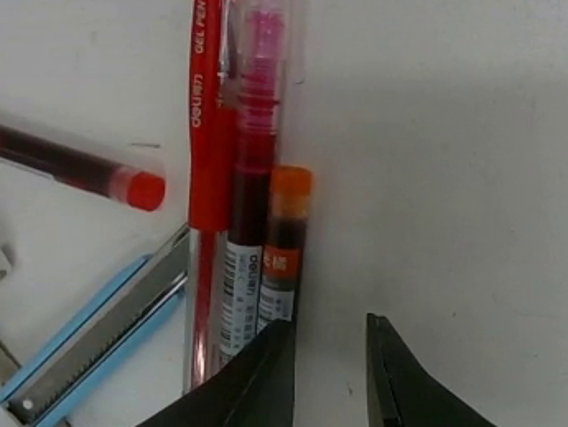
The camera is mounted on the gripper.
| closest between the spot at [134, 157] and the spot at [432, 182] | The spot at [432, 182]. |
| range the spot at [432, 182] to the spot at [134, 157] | 0.079 m. |
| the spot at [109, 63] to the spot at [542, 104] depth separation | 0.044 m. |
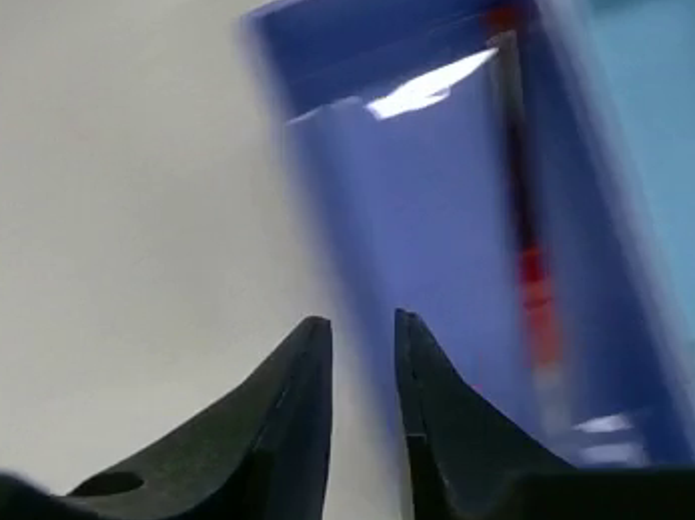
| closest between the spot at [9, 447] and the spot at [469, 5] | The spot at [469, 5]. |
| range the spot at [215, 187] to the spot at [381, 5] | 0.091 m. |
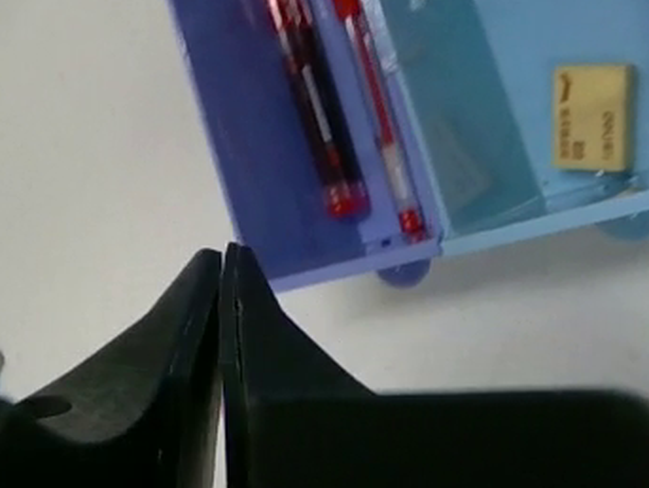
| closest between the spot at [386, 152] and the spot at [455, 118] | The spot at [455, 118]. |
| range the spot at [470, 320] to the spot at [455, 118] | 0.092 m. |
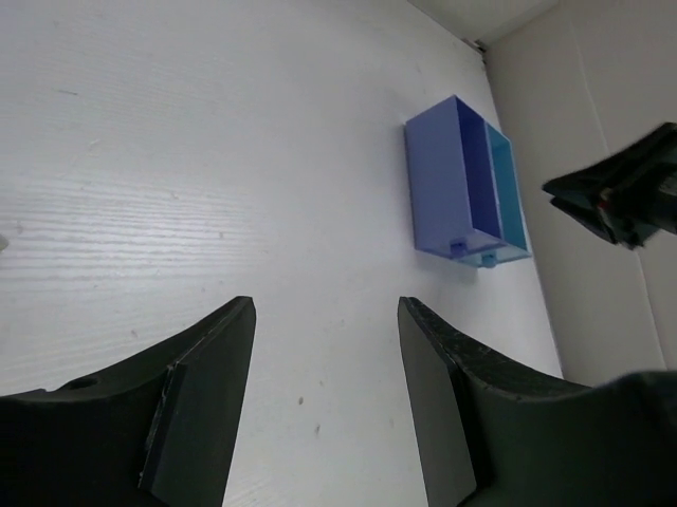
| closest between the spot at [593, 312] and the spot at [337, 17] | The spot at [337, 17]. |
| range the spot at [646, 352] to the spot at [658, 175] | 0.468 m. |
